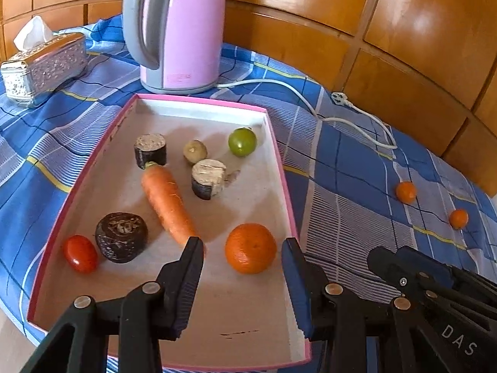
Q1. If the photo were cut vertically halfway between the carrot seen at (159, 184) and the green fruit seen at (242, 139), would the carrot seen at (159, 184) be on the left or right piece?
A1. Left.

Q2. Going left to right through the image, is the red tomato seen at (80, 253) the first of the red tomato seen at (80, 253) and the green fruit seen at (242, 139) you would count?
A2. Yes.

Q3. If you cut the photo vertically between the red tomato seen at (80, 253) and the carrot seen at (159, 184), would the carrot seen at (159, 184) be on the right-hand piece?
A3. Yes.

